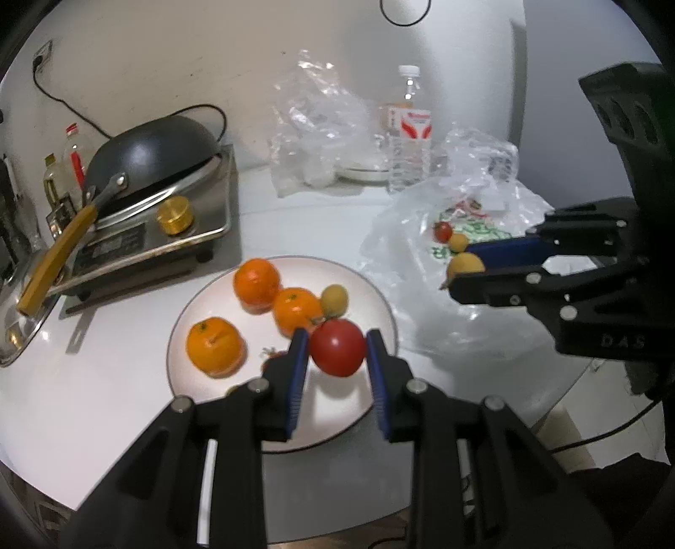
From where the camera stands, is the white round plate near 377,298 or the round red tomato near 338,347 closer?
The round red tomato
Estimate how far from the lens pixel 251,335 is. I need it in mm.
About 207 millimetres
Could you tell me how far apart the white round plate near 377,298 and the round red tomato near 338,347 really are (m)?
About 0.10 metres
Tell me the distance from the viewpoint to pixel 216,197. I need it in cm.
About 27 centimetres
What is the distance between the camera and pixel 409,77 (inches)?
About 11 inches
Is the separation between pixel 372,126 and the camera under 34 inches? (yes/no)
Yes
